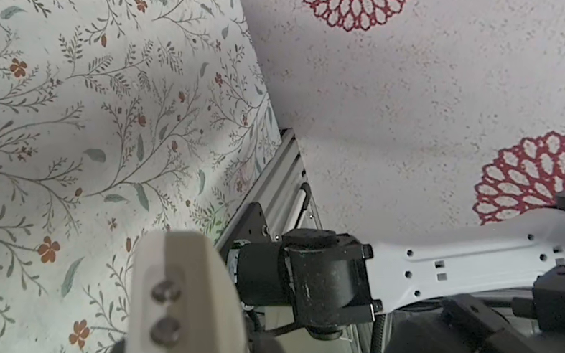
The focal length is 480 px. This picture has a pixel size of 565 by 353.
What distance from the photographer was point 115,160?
0.40 m

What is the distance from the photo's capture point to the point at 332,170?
0.84m

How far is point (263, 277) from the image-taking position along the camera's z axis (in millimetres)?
531

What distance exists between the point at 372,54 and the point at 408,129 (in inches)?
4.81

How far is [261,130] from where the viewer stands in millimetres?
700

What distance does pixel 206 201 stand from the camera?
0.54 meters

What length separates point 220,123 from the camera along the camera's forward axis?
0.59 meters

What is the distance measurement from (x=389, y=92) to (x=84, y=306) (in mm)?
549

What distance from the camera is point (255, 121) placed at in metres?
0.68

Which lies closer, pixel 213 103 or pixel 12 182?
pixel 12 182

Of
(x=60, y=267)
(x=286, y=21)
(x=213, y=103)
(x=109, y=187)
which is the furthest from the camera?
(x=286, y=21)

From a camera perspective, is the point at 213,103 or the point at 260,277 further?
the point at 213,103

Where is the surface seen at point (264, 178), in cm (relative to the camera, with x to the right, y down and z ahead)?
(-3.0, 0.0, 68.1)

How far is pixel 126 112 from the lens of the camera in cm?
42.2

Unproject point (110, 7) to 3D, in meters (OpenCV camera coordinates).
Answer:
(-0.161, -0.147, 0.413)

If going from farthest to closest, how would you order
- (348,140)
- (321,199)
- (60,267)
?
(321,199) > (348,140) > (60,267)

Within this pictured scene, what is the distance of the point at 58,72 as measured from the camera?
0.35 m

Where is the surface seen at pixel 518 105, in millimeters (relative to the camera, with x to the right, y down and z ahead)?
(315, -98, 720)

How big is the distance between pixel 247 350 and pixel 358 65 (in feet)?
2.31

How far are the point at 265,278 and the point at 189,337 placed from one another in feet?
1.50

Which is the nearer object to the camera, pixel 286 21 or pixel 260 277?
pixel 260 277

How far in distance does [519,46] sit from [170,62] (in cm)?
47.4

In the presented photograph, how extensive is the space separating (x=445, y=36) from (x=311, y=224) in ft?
1.11
